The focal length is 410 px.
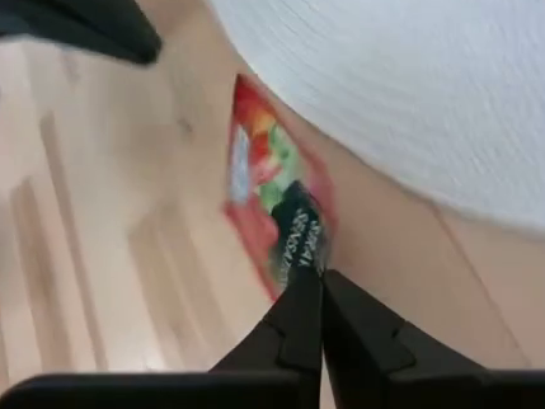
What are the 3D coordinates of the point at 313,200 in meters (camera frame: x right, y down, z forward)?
(0.012, -0.001, 0.118)

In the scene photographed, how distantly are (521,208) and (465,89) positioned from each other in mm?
39

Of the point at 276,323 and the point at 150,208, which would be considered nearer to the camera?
the point at 276,323

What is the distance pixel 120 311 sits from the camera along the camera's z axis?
0.614ft

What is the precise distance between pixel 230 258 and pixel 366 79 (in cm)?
8.2

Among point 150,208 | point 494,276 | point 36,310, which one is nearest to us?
point 494,276

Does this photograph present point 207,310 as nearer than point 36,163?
Yes

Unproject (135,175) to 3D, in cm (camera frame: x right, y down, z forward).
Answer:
(-6.5, -1.4, 19.9)

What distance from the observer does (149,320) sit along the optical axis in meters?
0.177

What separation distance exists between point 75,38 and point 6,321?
0.582 ft

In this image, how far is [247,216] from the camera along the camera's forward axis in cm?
13.3

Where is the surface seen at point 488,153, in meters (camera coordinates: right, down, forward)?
(0.061, -0.015, 0.116)

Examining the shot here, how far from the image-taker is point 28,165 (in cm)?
25.3

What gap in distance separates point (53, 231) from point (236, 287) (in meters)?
0.129

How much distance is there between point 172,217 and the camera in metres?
0.180

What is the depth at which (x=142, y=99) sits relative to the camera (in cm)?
20.5

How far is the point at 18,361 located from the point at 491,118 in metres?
0.251

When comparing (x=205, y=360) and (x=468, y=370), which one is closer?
(x=468, y=370)

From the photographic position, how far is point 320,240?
0.381 feet

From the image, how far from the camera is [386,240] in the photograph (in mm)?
128

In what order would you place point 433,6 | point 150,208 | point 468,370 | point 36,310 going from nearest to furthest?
point 468,370 < point 433,6 < point 150,208 < point 36,310

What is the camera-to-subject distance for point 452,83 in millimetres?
125

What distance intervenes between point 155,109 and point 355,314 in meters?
0.156
